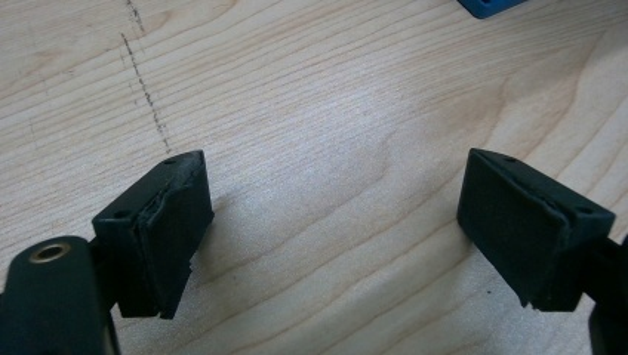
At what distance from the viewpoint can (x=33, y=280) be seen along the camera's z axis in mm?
54

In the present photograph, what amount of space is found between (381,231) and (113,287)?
2.84 inches

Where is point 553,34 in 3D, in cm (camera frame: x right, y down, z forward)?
(10.3, -6.2, 13.7)

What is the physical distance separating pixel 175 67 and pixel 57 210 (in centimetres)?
6.7

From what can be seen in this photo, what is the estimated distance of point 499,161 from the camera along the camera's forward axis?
7.7 centimetres

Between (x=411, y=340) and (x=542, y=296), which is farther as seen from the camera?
(x=411, y=340)

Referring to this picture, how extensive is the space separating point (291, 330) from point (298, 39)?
11.1 centimetres

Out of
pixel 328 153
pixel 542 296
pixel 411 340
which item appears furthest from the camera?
pixel 328 153

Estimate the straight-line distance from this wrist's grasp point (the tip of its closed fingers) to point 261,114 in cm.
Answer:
4.0

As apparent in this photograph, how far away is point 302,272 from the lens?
3.79 inches

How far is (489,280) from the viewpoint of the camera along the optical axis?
9.5 cm

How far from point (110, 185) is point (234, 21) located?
84 millimetres

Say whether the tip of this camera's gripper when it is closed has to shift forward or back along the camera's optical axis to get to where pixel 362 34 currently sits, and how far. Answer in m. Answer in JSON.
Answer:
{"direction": "forward", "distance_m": 0.025}

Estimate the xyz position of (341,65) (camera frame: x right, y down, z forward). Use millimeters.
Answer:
(11, -45, 129)

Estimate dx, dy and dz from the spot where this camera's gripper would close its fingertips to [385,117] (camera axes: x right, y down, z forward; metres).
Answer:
(0.017, -0.024, 0.007)

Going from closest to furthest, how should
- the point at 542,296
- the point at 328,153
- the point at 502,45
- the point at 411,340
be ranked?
the point at 542,296 < the point at 411,340 < the point at 328,153 < the point at 502,45

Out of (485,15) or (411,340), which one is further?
(485,15)

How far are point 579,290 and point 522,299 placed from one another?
0.034 ft

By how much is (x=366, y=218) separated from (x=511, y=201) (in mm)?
44

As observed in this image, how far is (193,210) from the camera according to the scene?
0.083 m

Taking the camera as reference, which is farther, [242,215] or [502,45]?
[502,45]

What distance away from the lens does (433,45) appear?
0.439 feet

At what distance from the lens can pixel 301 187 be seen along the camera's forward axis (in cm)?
10.8

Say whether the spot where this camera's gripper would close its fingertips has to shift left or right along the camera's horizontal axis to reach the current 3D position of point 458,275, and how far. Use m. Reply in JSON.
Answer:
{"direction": "right", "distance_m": 0.033}

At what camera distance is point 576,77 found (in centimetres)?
12.7

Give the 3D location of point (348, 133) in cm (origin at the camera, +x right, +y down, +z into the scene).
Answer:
(1.2, -1.6, 11.6)

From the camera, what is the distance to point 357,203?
10.5cm
